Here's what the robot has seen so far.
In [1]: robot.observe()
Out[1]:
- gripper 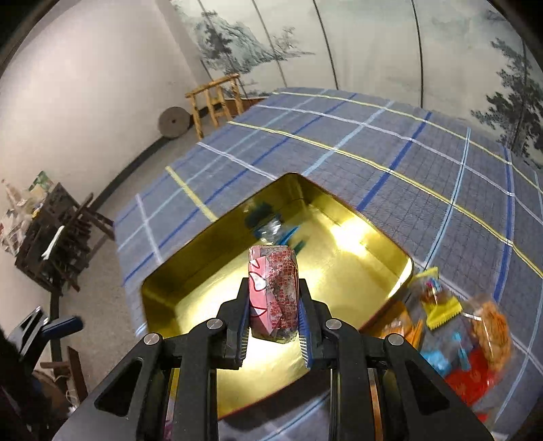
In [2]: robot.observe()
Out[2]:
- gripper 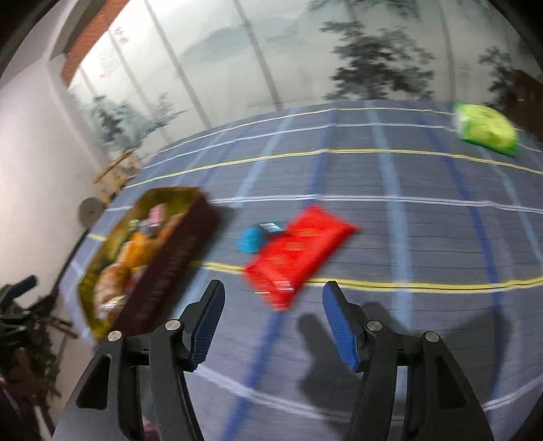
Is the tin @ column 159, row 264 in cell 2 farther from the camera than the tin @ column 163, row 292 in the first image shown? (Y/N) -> N
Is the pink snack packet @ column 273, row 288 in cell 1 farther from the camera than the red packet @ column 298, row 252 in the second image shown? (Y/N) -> N
